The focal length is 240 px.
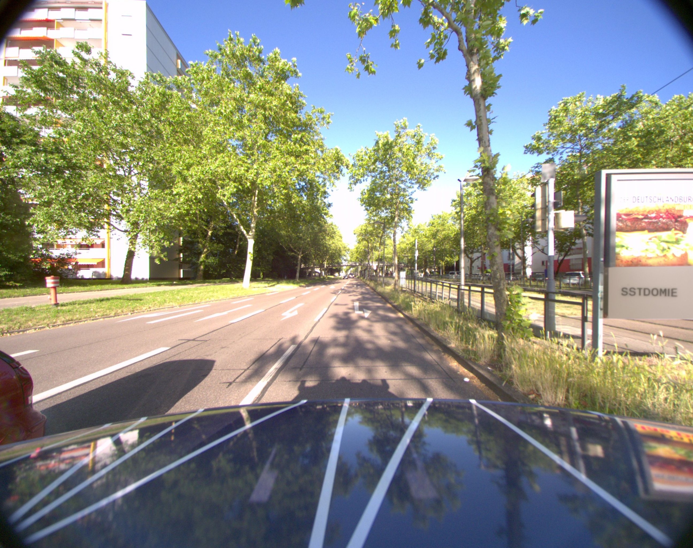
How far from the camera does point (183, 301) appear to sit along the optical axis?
14.2m

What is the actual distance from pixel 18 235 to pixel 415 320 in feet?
73.8

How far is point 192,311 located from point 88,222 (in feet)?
30.1

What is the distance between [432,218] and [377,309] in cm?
3553

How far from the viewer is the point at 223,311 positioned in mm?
12127

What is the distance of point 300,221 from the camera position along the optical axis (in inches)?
1084

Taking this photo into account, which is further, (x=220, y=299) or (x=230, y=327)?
(x=220, y=299)

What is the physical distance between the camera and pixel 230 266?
39206 mm

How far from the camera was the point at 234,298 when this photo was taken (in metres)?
17.5

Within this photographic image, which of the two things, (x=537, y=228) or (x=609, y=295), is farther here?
(x=537, y=228)

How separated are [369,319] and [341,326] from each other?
4.45 ft

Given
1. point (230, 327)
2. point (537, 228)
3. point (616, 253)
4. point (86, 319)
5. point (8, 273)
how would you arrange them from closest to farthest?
point (616, 253), point (537, 228), point (230, 327), point (86, 319), point (8, 273)

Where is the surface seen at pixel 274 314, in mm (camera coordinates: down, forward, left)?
(1689, 10800, 3275)

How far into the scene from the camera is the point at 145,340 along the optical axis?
6.88 m

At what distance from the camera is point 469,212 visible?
2983 centimetres

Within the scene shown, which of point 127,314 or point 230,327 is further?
point 127,314

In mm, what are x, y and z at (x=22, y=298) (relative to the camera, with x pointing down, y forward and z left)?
(1119, 12492, 16723)

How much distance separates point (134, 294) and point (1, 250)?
21.3 feet

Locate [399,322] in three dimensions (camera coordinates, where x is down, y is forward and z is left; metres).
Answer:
(1.53, 8.26, -1.75)

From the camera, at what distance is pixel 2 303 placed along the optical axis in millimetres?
11128

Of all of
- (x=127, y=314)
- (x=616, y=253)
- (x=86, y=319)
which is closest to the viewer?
(x=616, y=253)

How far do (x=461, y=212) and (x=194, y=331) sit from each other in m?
9.43

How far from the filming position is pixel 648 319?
3147 mm
